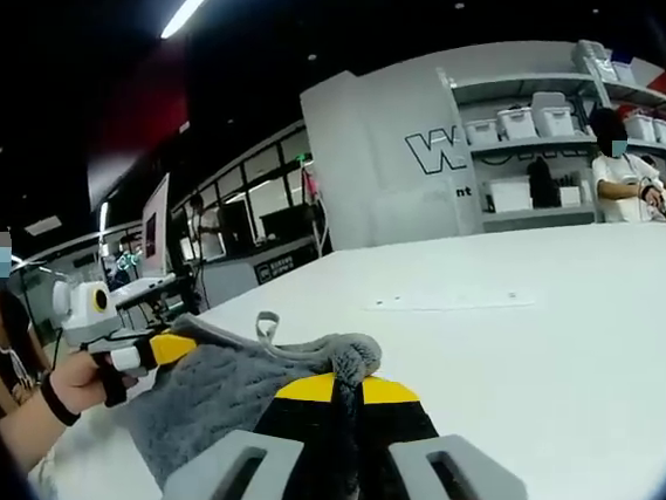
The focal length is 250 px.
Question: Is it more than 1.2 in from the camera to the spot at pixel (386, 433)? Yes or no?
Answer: Yes.

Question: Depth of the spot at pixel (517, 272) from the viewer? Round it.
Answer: 30 cm or so.

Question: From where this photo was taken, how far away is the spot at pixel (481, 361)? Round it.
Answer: About 17 cm.

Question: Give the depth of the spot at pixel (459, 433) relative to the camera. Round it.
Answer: Somewhere near 11 cm.

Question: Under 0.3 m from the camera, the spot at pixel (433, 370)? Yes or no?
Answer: Yes.

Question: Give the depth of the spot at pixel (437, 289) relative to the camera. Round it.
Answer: I'd say 34 cm.

